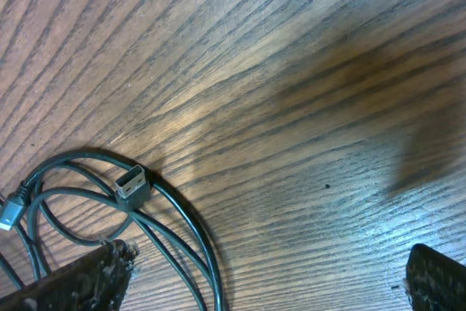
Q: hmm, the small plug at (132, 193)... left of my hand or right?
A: left
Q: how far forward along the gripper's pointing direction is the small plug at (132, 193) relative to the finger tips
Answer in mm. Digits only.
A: 37
